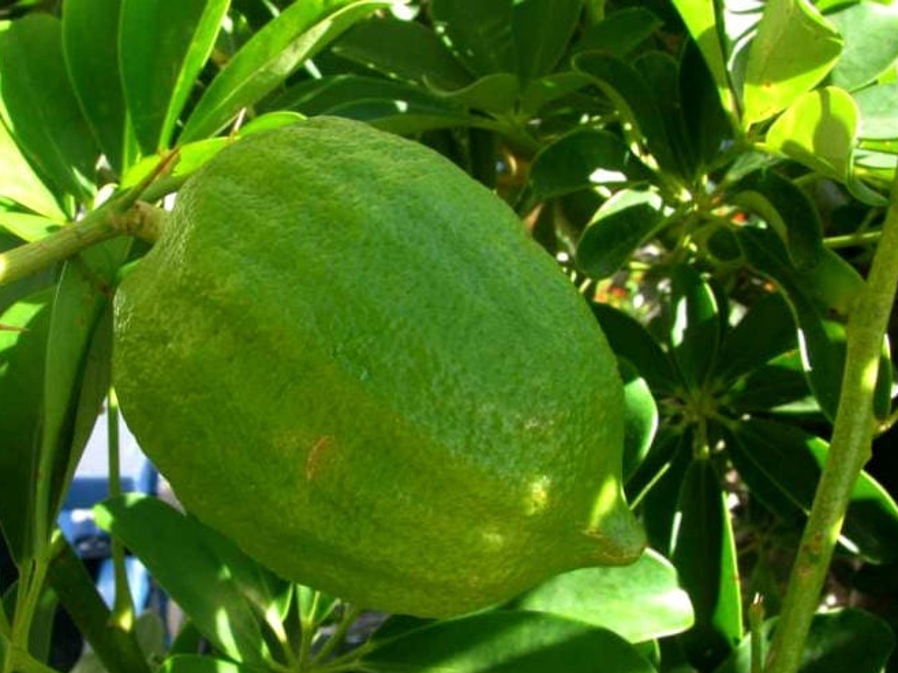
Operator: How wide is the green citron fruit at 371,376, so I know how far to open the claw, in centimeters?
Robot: 7.8
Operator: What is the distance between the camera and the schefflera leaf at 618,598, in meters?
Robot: 0.405
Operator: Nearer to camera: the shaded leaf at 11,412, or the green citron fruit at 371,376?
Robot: green citron fruit
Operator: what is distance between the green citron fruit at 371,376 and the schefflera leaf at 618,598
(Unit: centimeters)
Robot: 10.7
